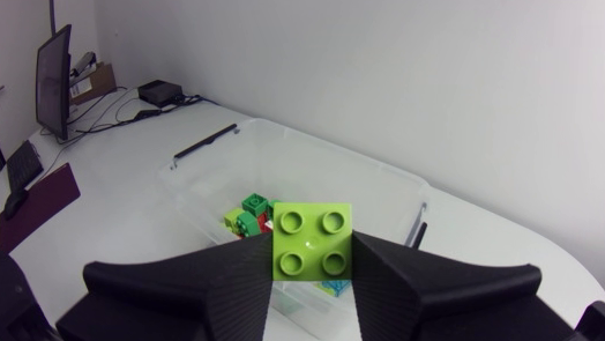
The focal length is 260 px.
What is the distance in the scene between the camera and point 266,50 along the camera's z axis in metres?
0.667

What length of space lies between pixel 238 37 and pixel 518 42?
721 millimetres

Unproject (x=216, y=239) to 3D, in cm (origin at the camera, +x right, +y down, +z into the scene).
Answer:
(-7.9, 6.3, 22.7)

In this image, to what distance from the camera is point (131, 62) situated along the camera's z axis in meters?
1.329

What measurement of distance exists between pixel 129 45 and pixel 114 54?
0.478 m

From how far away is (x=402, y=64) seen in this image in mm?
476

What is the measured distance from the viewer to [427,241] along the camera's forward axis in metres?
0.421

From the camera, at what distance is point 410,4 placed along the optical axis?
400 millimetres

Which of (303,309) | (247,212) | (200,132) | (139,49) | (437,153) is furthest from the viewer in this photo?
(139,49)

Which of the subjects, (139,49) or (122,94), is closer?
(122,94)

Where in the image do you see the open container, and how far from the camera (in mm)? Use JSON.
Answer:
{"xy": [338, 156], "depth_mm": 328}

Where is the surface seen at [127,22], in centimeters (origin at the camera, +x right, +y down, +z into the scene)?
(-108.9, -89.6, 115.5)

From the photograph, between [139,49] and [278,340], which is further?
[139,49]

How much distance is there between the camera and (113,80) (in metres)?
1.652

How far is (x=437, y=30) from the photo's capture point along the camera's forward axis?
1.305 feet

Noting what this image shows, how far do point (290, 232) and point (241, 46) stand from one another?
2.482 feet

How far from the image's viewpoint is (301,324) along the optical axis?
29.0 centimetres

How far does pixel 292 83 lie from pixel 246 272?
2.158ft

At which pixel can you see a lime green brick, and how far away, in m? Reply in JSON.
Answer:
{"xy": [312, 242], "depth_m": 0.096}
